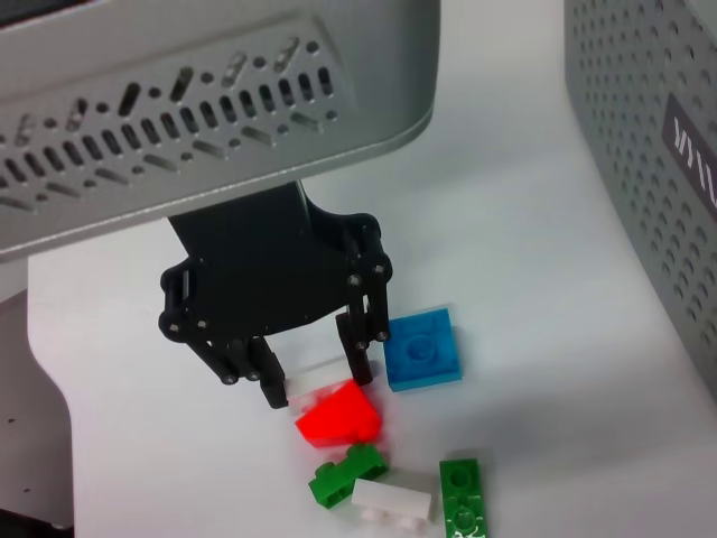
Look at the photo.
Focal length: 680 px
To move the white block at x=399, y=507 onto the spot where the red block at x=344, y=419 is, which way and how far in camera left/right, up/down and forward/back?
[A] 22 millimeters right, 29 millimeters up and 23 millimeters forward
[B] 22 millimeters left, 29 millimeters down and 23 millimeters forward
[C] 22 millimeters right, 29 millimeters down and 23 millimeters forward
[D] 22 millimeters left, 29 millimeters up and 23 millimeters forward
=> D
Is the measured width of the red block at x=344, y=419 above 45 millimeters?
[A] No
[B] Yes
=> A
